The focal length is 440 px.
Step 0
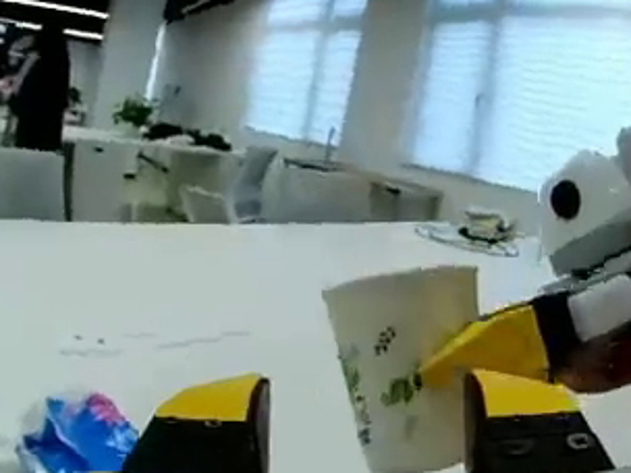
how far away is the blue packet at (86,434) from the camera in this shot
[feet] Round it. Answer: Close to 1 ft.
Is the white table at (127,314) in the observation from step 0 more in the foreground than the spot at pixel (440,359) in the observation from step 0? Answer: No
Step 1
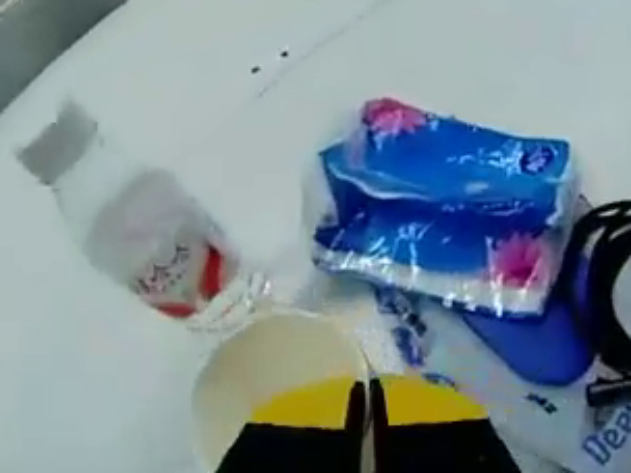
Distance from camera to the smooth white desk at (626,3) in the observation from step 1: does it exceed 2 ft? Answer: No
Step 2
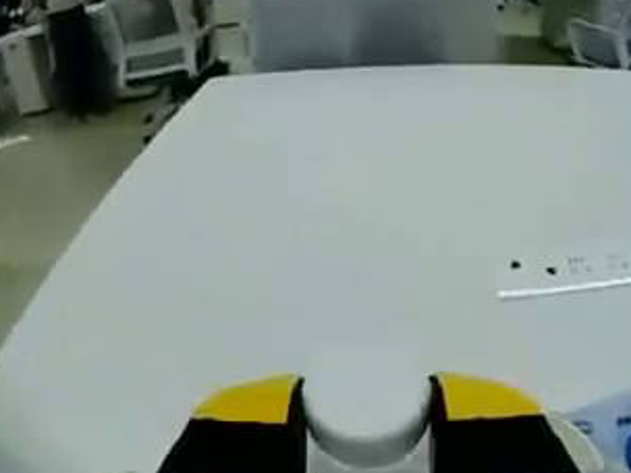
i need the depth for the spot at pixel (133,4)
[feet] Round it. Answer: 7 ft or so.
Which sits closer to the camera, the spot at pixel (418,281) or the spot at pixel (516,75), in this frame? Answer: I'd say the spot at pixel (418,281).
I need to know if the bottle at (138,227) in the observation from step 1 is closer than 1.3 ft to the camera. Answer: Yes
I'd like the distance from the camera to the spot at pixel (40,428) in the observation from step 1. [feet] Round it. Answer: It's about 1 ft away.
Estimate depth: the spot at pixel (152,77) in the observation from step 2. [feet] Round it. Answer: Estimated at 7 ft.
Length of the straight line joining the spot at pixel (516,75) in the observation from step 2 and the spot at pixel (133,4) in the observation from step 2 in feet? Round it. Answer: Best guess: 7 ft.
